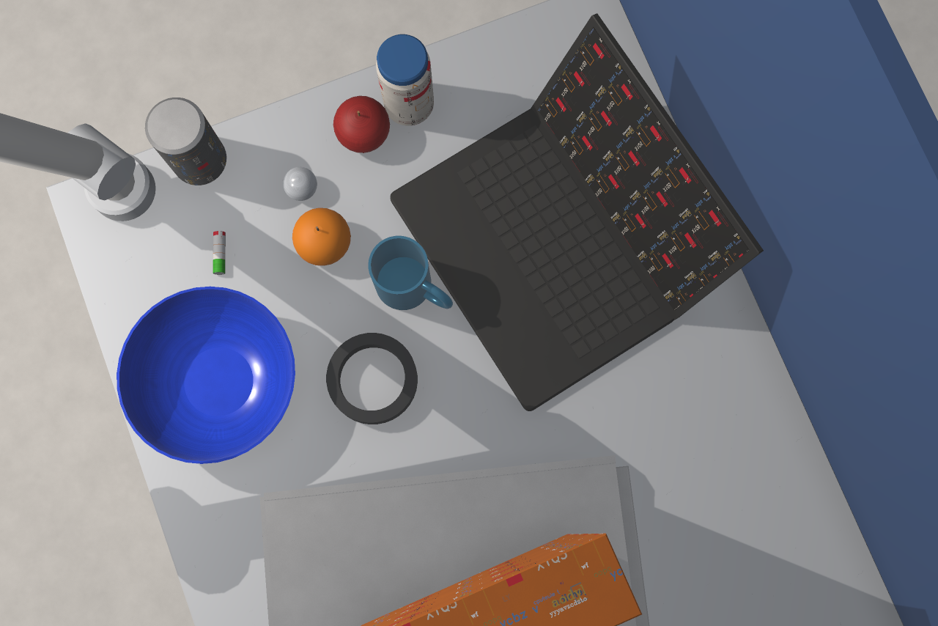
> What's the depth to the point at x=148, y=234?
It's 1.36 metres away.
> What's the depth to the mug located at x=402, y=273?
Estimated at 1.35 metres.
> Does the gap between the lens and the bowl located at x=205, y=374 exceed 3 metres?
no
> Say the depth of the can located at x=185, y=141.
Around 1.26 metres.
